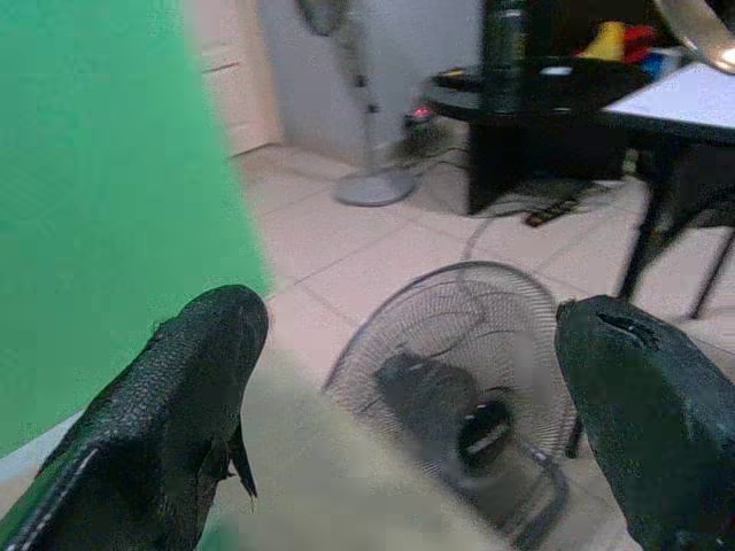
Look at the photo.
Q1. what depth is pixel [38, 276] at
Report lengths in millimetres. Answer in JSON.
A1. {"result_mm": 227}

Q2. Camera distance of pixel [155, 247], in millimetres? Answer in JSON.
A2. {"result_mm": 262}

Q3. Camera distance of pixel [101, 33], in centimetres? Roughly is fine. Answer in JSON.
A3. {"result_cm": 21}

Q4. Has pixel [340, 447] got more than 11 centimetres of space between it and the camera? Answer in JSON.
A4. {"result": true}

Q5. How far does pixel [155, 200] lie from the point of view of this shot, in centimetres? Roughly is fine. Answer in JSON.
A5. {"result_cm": 25}

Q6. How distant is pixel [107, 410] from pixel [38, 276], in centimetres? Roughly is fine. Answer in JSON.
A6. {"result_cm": 21}

